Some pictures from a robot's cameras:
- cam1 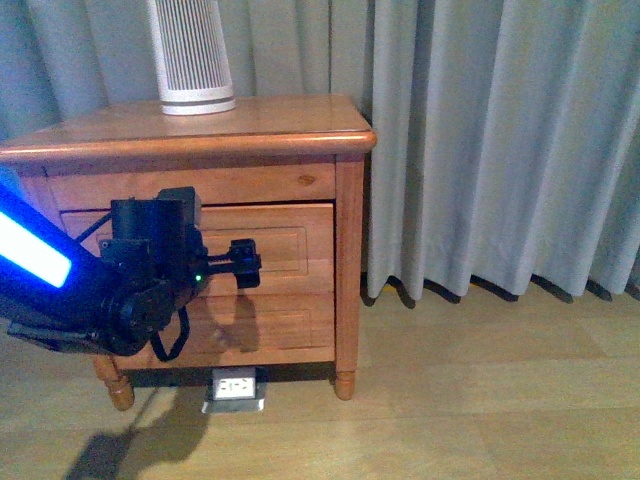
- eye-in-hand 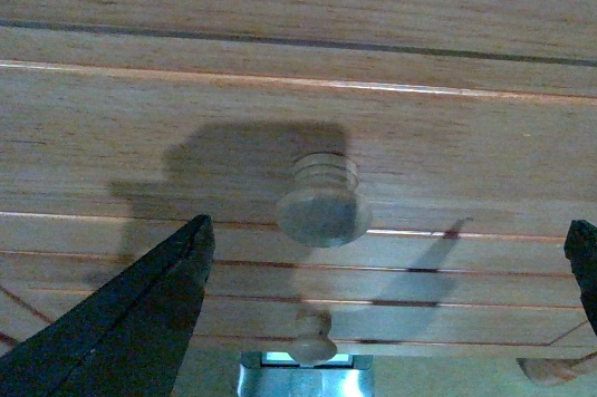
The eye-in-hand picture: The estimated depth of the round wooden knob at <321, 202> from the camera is 98 millimetres.
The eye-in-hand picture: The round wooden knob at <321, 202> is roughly 19 millimetres across.
